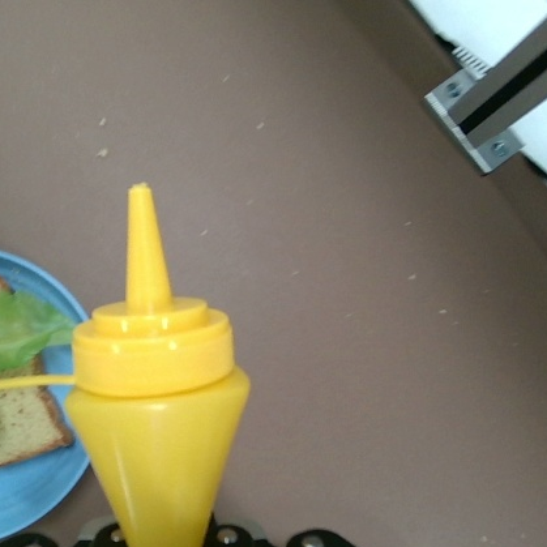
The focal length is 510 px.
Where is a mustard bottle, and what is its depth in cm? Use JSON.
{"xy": [158, 398], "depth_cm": 10.5}
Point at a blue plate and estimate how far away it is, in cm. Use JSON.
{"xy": [1, 501], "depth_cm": 34.8}
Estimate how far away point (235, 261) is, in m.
0.391
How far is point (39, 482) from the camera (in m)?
0.350
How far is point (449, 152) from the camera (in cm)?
40.9
